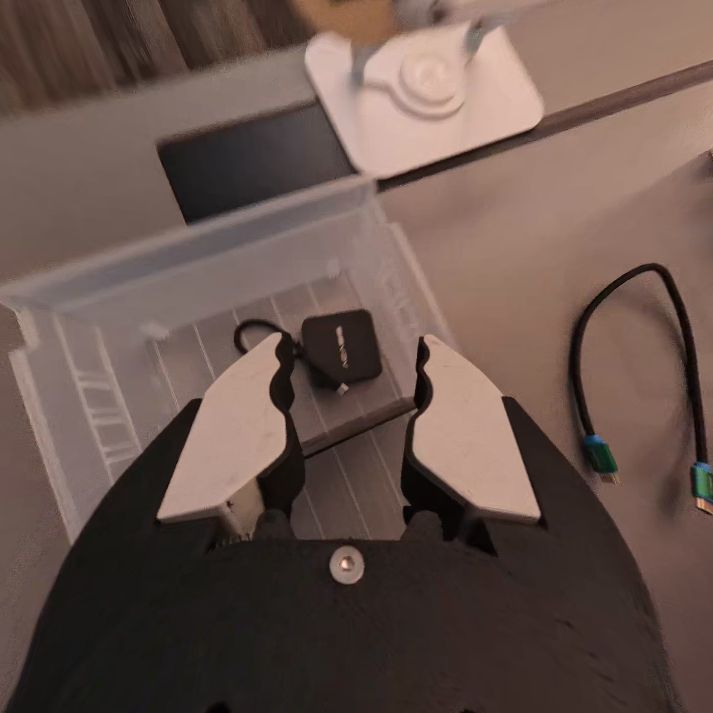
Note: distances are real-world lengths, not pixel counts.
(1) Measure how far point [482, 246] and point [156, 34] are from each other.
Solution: 1584 millimeters
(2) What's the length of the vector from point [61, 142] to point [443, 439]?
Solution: 405 millimeters
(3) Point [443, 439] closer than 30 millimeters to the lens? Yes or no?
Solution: no
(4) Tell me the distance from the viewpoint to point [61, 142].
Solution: 268 millimeters
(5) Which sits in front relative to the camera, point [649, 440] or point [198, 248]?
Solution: point [198, 248]
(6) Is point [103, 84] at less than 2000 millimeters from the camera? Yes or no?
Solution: yes
